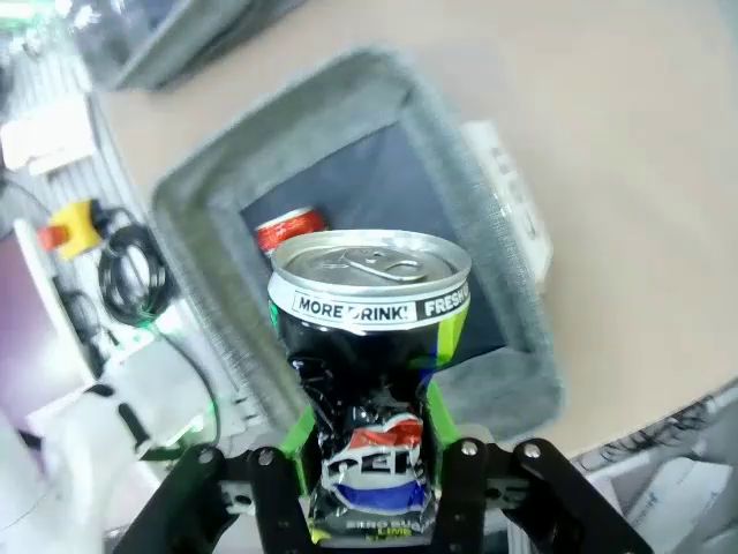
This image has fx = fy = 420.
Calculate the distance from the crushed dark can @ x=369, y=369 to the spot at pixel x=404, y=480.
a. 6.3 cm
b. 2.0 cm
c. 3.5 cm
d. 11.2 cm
c
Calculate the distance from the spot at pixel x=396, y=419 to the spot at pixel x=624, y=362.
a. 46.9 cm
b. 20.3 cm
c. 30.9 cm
c
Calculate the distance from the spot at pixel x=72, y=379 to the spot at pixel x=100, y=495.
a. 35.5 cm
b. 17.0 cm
a
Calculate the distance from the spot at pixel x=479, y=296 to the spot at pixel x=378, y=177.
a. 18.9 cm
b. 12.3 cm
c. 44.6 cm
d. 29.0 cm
b
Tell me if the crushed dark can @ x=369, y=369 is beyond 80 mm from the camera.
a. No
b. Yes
b
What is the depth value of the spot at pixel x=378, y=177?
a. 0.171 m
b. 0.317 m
b
